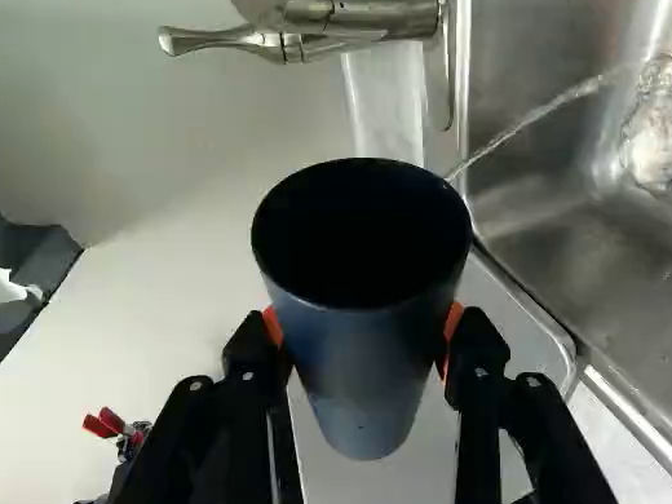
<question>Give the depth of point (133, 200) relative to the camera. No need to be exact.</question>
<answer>45 centimeters.</answer>
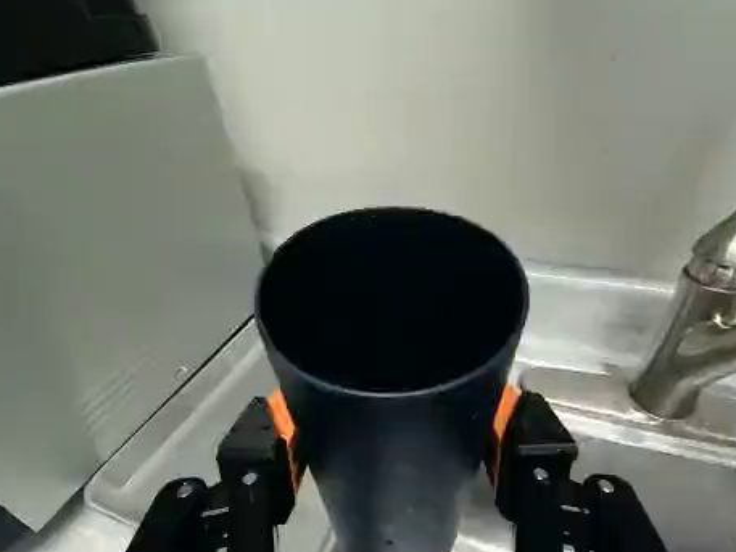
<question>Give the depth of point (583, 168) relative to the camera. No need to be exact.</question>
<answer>39 centimeters.</answer>
